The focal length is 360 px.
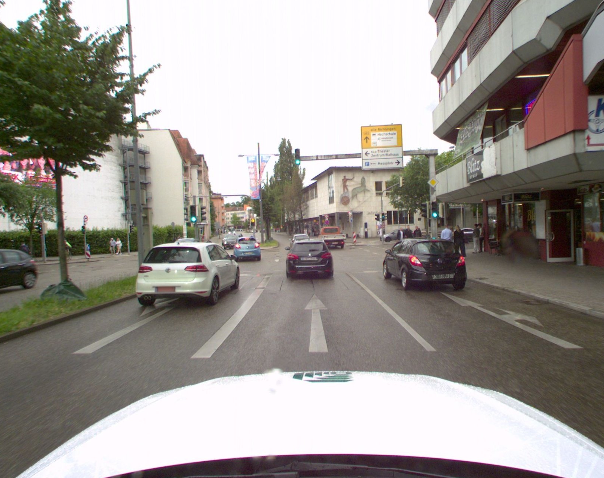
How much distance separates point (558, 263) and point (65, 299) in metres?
16.1

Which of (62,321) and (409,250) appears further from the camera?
(409,250)

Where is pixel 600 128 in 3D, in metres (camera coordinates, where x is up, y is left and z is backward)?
(2.51, -6.92, -8.00)

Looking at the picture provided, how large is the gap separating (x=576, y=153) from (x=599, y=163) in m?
0.76

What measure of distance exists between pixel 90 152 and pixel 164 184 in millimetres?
66202

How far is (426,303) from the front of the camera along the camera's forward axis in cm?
795

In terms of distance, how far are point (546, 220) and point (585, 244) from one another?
180cm

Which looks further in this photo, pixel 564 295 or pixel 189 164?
pixel 189 164

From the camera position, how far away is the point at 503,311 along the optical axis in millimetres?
6992

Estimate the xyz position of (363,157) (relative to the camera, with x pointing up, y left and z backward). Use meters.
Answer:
(4.11, -3.15, -18.20)

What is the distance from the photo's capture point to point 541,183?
11580 millimetres

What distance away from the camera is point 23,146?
779cm

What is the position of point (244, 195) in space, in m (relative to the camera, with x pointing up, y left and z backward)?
(4.40, 5.88, -37.48)

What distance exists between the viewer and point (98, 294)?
29.5ft

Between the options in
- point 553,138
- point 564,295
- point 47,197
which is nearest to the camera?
point 564,295

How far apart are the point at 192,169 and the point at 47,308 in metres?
72.3

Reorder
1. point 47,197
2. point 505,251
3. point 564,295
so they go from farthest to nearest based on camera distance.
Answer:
1. point 47,197
2. point 505,251
3. point 564,295

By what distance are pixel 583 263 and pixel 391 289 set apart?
792 centimetres

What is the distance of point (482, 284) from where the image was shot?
1055 centimetres

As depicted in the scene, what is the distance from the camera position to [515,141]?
35.6 ft

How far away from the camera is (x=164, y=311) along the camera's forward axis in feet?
25.5

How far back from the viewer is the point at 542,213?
1461cm

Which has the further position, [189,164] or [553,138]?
[189,164]
